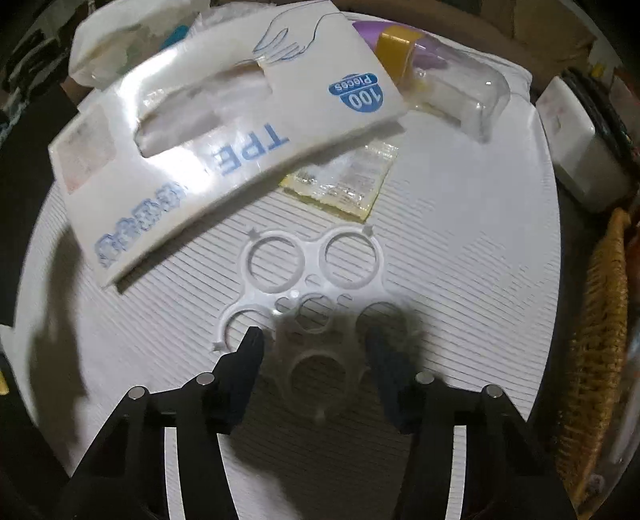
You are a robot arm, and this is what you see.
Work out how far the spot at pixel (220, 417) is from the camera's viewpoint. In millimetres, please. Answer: 64 mm
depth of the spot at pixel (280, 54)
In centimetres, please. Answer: 12.8 cm
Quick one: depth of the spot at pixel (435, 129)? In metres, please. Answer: 0.179 m
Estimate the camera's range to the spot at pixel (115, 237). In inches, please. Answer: 5.0 in
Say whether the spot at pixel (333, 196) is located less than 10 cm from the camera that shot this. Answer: no
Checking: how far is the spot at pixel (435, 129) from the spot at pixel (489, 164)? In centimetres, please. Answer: 5.9 cm
